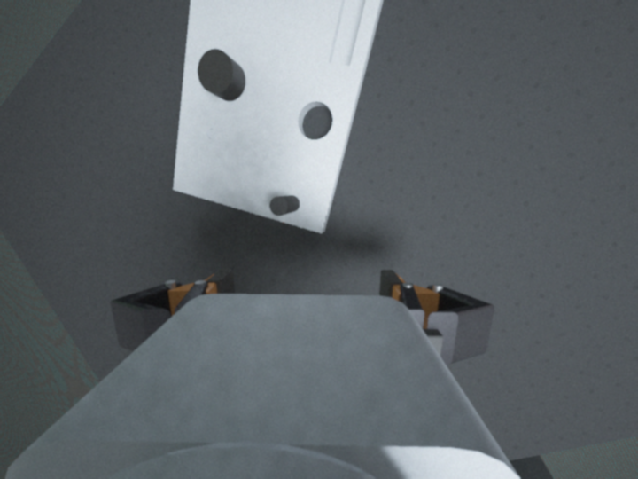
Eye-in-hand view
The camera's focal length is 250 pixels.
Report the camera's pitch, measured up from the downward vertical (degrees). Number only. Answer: 18
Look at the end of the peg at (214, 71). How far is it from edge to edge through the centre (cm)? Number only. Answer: 3
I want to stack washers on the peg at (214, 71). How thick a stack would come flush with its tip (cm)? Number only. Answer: 2
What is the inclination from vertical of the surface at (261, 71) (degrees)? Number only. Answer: 90
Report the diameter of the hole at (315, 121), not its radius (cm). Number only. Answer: 3
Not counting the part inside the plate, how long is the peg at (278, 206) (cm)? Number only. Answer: 3
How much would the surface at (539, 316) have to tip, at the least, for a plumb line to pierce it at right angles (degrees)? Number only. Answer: 0
